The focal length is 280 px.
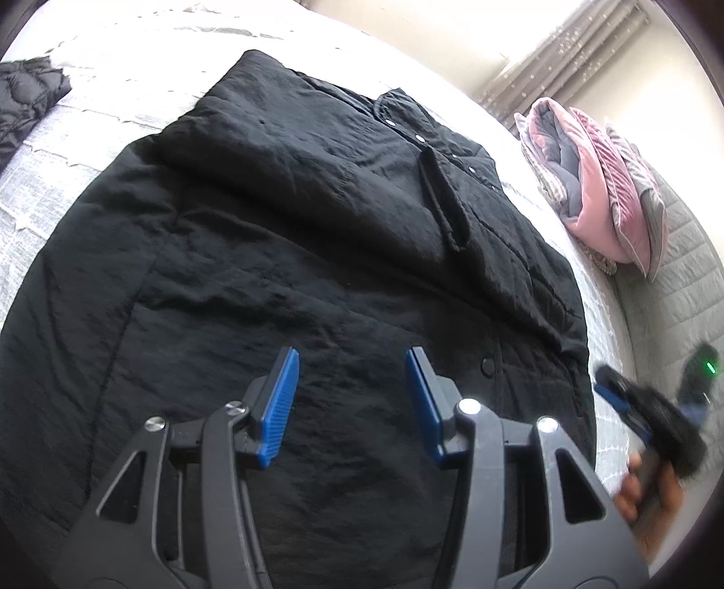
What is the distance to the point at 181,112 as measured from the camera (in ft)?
0.751

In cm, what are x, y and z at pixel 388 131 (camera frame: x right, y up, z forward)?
(4.1, 17.3, 28.0)

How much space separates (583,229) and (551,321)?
660 millimetres

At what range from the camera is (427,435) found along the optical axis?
79 mm

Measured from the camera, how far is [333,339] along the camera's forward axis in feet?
0.515

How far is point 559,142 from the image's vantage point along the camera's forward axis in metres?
0.735

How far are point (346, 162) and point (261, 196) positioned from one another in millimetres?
76

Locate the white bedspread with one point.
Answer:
[135,81]

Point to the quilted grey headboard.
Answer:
(679, 281)

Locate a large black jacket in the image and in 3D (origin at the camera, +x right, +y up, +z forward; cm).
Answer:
(289, 253), at (-3.7, 2.0, 16.6)

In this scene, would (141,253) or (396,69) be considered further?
(396,69)

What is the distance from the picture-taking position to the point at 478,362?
203 millimetres

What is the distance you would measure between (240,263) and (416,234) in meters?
0.128

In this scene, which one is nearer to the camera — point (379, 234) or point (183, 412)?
point (183, 412)

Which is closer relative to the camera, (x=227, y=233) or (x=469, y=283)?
(x=227, y=233)

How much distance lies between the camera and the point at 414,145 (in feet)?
0.954

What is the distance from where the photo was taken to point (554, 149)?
0.755m

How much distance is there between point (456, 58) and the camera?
4.654 feet

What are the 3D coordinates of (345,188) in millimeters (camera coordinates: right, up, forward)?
(-4, 67, 185)

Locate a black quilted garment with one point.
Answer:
(22, 104)

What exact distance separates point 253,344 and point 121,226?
107mm
